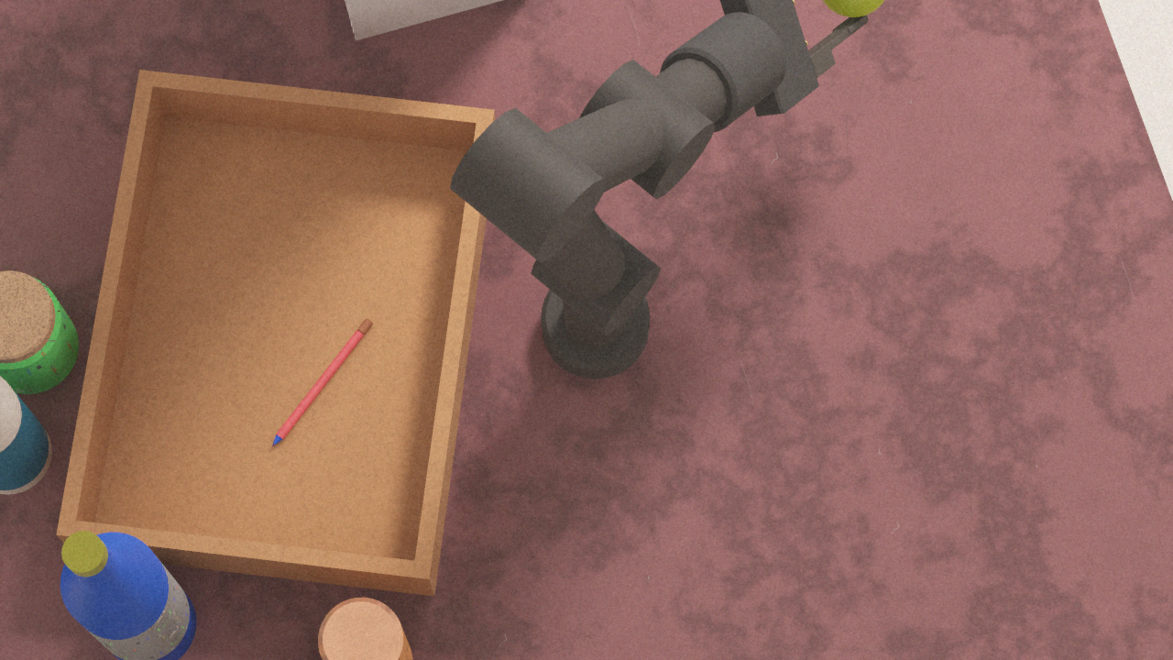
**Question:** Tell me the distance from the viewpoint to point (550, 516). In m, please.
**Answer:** 2.20 m

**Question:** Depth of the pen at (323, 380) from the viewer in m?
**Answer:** 2.22 m

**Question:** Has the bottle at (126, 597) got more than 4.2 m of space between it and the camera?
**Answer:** no

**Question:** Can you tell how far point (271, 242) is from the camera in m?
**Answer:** 2.26 m

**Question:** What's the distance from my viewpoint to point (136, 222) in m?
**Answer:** 2.22 m

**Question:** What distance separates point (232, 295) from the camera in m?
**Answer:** 2.25 m

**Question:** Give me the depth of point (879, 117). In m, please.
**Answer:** 2.29 m

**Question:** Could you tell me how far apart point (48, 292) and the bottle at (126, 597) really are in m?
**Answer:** 0.32 m

